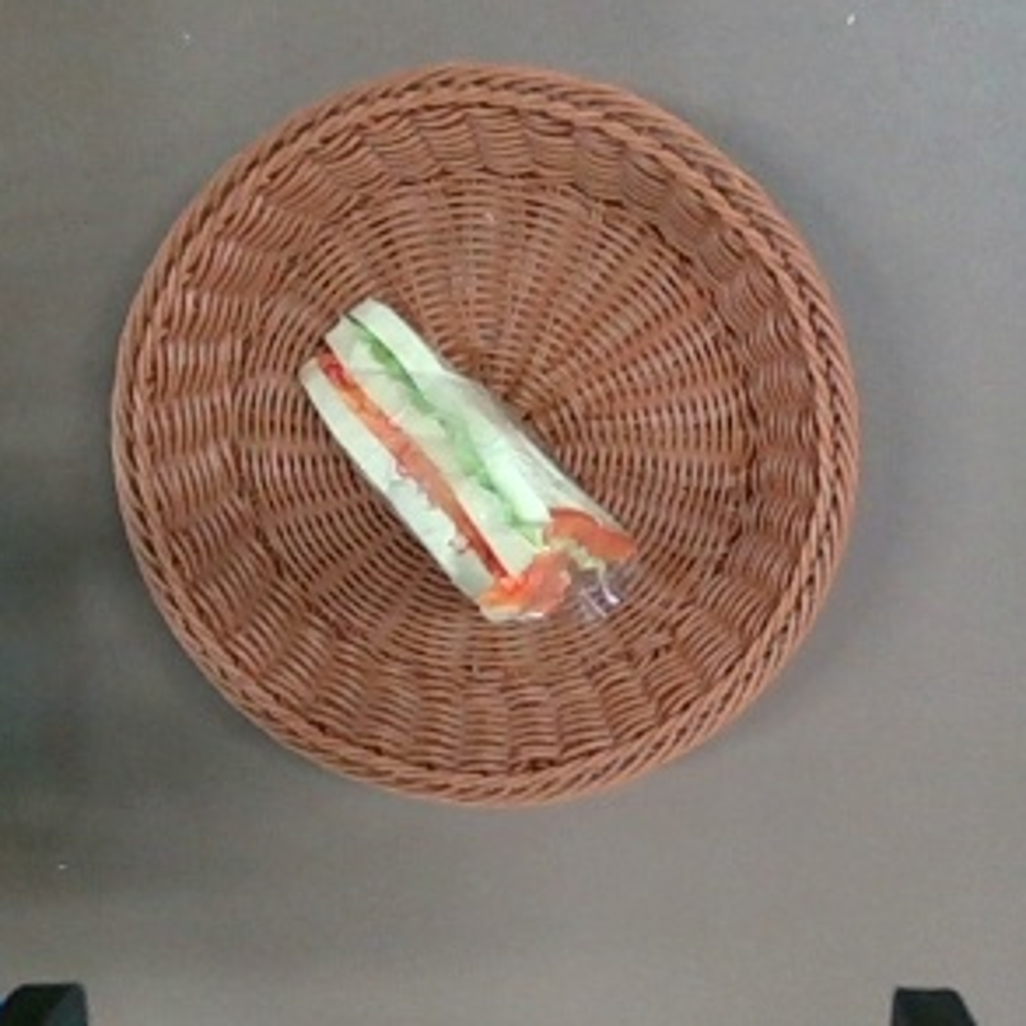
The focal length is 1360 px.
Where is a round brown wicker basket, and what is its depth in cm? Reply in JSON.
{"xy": [243, 667], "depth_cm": 56.0}
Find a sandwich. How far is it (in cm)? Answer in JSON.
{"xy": [460, 460], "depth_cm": 48.8}
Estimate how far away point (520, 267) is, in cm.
55.0
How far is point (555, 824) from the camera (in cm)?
63.3
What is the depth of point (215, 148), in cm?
55.6
